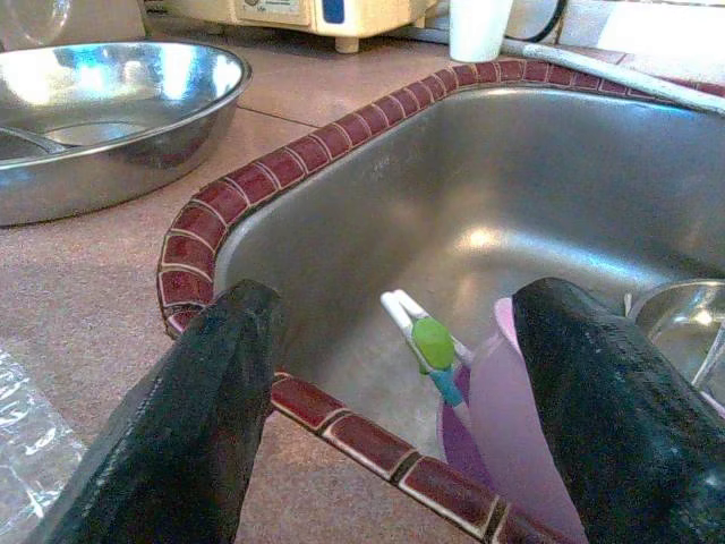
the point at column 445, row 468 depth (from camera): 9.9 centimeters
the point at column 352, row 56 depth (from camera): 36.7 centimeters
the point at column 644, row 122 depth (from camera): 30.6 centimeters
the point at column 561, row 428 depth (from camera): 8.2 centimeters
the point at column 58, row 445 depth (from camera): 10.2 centimeters
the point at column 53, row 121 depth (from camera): 25.4 centimeters
